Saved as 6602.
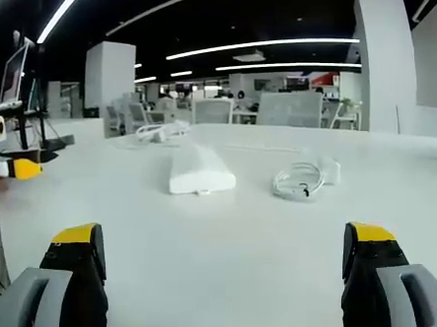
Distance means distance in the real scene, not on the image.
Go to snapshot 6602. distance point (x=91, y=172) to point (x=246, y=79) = 4696 mm
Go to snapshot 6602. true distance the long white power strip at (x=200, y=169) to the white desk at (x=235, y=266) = 153 mm
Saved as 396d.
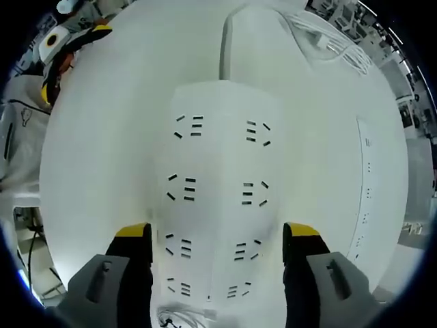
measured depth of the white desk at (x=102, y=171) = 121 mm
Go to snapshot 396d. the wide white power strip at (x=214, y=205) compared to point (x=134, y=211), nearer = the wide white power strip at (x=214, y=205)
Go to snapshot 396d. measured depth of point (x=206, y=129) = 98 mm
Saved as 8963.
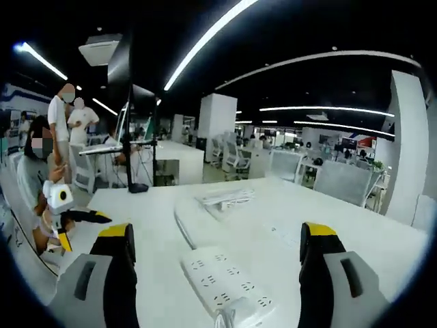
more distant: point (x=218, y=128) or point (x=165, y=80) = point (x=218, y=128)
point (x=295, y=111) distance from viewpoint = 3984 mm
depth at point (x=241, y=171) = 3238 mm
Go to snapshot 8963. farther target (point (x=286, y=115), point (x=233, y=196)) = point (x=286, y=115)
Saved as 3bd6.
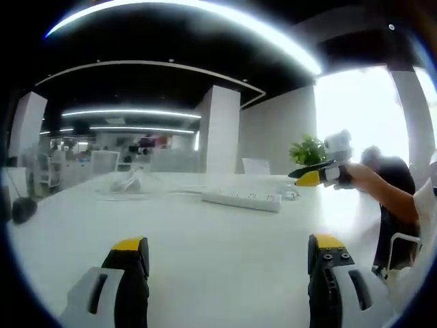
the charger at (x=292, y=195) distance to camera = 448 mm
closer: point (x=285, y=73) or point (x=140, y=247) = point (x=140, y=247)
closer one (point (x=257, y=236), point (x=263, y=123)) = point (x=257, y=236)
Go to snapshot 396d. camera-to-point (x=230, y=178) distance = 94 mm
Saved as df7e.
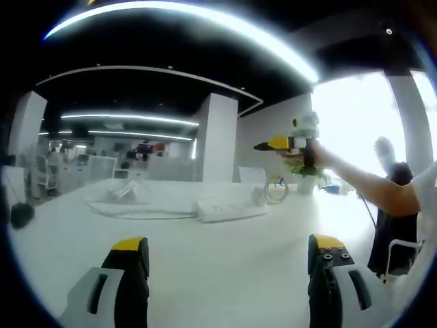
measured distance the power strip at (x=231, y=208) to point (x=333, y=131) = 2299 mm
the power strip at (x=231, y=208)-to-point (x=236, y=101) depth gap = 2883 mm
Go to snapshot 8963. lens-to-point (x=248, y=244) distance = 325 mm
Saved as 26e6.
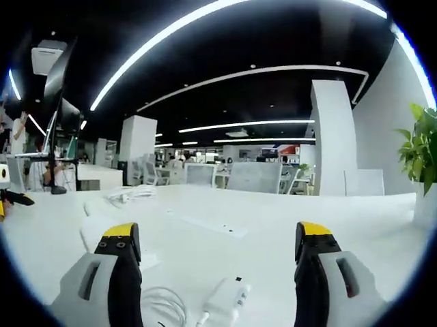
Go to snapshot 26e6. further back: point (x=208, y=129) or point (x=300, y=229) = point (x=208, y=129)
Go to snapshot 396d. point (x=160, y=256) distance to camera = 89 mm
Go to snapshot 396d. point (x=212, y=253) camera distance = 87 mm
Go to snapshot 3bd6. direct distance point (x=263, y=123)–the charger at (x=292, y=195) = 2832 mm
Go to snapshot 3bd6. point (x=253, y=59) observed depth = 2060 mm
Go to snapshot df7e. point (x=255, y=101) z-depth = 3192 mm
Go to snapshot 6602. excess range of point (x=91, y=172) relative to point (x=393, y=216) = 173 mm
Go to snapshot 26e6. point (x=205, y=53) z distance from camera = 1945 mm
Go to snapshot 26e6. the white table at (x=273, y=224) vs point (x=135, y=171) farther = point (x=135, y=171)
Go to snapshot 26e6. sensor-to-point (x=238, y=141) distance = 4622 mm
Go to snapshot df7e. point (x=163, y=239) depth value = 205 mm
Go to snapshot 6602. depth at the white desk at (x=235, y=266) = 160 mm
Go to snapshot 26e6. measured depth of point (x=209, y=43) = 1717 mm
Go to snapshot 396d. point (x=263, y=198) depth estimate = 97 mm
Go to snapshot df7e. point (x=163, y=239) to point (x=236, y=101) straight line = 3507 mm
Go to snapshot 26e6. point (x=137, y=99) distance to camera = 3393 mm
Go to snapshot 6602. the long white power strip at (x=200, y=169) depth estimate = 285 mm
